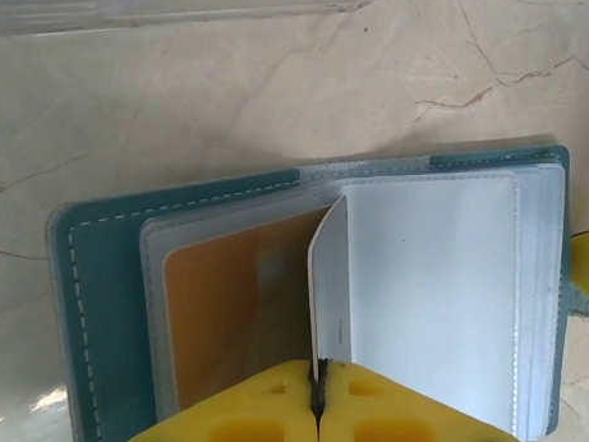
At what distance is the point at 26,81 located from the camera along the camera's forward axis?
0.321 ft

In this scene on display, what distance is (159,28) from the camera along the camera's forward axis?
0.11 m

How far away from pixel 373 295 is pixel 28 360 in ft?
0.27

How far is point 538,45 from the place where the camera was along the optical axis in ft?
0.51

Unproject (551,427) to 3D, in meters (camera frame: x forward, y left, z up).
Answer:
(0.176, -0.092, -0.074)

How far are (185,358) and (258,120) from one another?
0.183 ft

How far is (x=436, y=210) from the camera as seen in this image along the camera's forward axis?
137 millimetres

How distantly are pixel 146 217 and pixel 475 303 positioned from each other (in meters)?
0.10

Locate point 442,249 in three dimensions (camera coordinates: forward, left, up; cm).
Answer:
(13.9, -4.2, -0.8)

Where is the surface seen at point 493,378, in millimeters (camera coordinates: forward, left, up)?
(154, -62, -49)

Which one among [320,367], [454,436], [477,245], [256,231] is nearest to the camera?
[454,436]

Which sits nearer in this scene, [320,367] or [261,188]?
[320,367]

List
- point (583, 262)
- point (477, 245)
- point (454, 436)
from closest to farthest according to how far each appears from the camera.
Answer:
point (454, 436), point (477, 245), point (583, 262)

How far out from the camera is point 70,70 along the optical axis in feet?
0.33

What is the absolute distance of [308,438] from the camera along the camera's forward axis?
0.07m

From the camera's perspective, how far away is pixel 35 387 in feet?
0.36

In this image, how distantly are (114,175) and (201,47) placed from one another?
0.111 ft

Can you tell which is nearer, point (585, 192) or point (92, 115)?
point (92, 115)

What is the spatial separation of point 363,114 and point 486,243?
0.05 metres

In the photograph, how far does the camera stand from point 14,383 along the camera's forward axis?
107mm

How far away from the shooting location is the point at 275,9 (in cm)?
11.6

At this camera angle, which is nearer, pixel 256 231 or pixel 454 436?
pixel 454 436

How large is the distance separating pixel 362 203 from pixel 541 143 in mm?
75
